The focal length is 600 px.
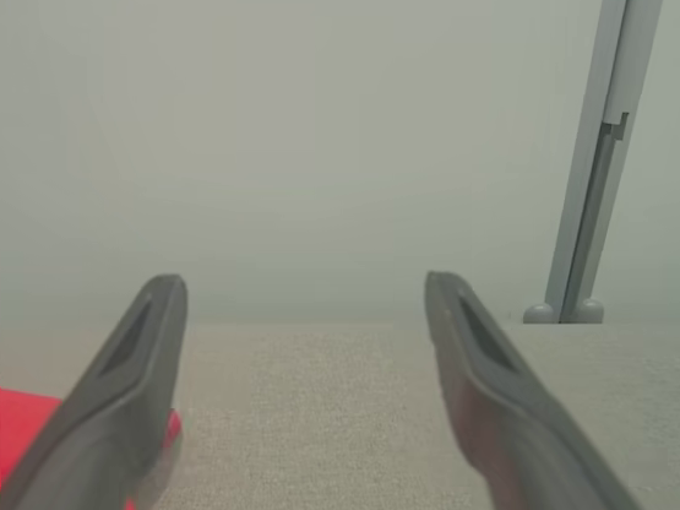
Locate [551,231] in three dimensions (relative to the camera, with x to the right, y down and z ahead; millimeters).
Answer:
(282, -32, 807)

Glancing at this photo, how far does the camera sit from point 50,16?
2.097 ft

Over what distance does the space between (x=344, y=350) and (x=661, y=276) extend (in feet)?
1.902

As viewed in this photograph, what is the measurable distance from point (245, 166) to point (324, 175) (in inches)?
3.83

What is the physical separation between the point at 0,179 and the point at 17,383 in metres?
0.369

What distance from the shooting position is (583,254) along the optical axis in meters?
0.836

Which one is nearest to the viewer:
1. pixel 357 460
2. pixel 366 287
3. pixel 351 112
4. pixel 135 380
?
pixel 135 380

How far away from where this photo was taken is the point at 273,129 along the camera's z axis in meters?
0.715

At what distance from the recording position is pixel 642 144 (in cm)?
77.4

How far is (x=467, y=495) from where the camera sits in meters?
0.338

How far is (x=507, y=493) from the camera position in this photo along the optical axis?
0.074 m

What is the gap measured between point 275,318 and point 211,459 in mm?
454

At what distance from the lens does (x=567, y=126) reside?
750mm

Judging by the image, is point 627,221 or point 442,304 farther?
point 627,221

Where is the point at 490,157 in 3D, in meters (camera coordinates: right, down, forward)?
(0.189, -0.122, 0.756)

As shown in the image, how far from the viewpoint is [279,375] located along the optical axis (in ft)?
1.472

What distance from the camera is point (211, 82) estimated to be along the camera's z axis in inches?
27.02

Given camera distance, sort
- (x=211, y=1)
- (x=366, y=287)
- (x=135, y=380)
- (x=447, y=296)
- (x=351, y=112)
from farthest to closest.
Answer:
(x=366, y=287)
(x=351, y=112)
(x=211, y=1)
(x=447, y=296)
(x=135, y=380)

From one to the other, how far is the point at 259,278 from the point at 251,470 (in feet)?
1.493

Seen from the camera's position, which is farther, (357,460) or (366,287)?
(366,287)

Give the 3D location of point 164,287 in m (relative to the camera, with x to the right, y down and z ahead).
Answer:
(-0.029, 0.005, 0.099)

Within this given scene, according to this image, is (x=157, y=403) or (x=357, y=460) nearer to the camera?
(x=157, y=403)

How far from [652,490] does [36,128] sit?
69.3 centimetres
